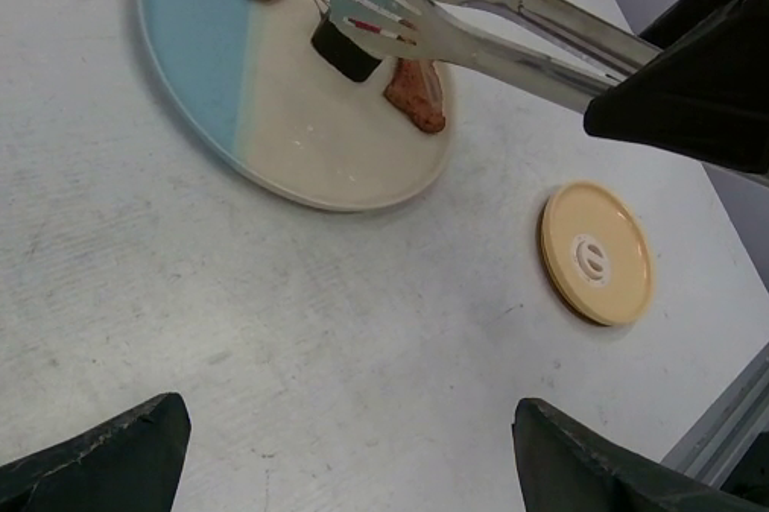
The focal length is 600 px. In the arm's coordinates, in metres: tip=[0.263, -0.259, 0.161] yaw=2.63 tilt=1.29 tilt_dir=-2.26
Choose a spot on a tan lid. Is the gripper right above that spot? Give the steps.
Tan lid: at (594, 246)
Where the gripper would land: (184, 475)
Gap right in the picture ≈ 0.282 m
Gap up in the picture ≈ 0.190 m
Picture right, in the arm's axes = (cos(yaw), sin(yaw)) = (cos(2.63), sin(2.63)) = (-0.872, 0.490)
Picture up, in the arm's axes = (-sin(yaw), cos(yaw)) = (-0.490, -0.872)
Move = gap right · picture right + gap up · picture up = 0.282 · (-0.872, 0.490) + 0.190 · (-0.490, -0.872) = (-0.339, -0.027) m
Goal = tip + move = (0.263, -0.259) + (-0.339, -0.027) = (-0.076, -0.286) m
Length of the move = √((-0.339)² + (-0.027)²) = 0.340 m
Lined up (within 0.02 m)? 0.340 ≥ 0.02, so no
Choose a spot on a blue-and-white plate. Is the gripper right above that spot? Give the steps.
Blue-and-white plate: at (321, 139)
Where the gripper would land: (184, 475)
Gap right in the picture ≈ 0.053 m
Gap up in the picture ≈ 0.196 m
Picture right, in the arm's axes = (cos(yaw), sin(yaw)) = (cos(2.63), sin(2.63)) = (-0.872, 0.490)
Picture up, in the arm's axes = (-sin(yaw), cos(yaw)) = (-0.490, -0.872)
Move = gap right · picture right + gap up · picture up = 0.053 · (-0.872, 0.490) + 0.196 · (-0.490, -0.872) = (-0.142, -0.145) m
Goal = tip + move = (0.263, -0.259) + (-0.142, -0.145) = (0.121, -0.404) m
Length of the move = √((-0.142)² + (-0.145)²) = 0.203 m
Lined up (within 0.02 m)? 0.203 ≥ 0.02, so no
